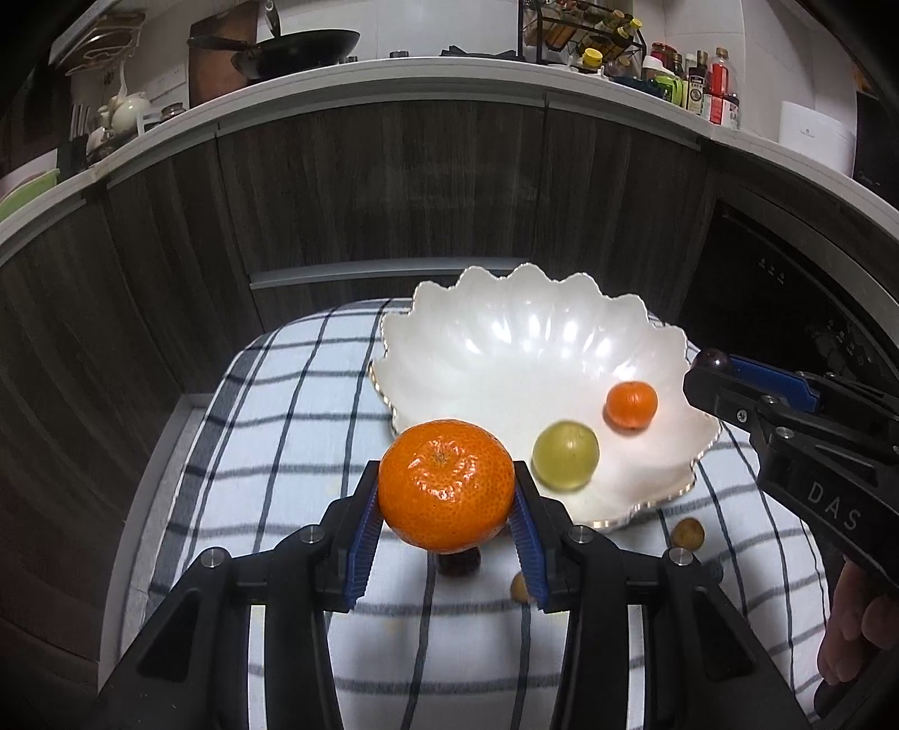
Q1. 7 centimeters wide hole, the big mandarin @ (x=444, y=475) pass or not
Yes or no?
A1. yes

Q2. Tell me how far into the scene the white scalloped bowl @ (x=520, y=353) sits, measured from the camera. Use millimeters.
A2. ~346 millimeters

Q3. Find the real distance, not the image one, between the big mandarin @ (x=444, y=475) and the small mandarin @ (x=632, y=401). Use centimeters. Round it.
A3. ~22 centimeters

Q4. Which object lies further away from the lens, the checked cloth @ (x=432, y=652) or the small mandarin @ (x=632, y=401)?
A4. the small mandarin

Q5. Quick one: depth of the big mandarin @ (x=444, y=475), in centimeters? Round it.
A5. ~10 centimeters

